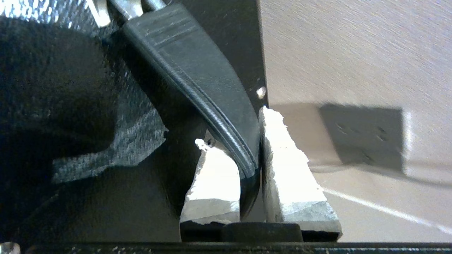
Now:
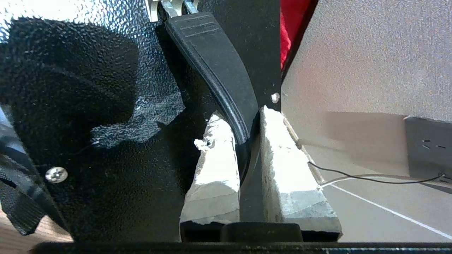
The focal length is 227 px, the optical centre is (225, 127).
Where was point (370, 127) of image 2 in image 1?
[293, 117]
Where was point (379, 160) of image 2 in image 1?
[311, 148]
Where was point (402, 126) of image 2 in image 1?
[319, 114]
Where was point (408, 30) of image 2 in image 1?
[294, 14]
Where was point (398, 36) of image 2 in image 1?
[287, 21]
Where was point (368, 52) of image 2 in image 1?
[267, 41]
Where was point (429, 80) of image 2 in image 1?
[327, 66]
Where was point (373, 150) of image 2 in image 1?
[303, 139]
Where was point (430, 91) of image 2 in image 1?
[331, 77]
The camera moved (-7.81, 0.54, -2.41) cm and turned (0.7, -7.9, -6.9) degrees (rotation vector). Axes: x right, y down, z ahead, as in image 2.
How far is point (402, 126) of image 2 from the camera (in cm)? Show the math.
In image 1: (319, 114)
Lens distortion: too large to triangulate
Estimated depth ≈ 31.3 cm
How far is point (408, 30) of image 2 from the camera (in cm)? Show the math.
In image 1: (294, 14)
Lens distortion: too large to triangulate
Estimated depth ≈ 21.5 cm
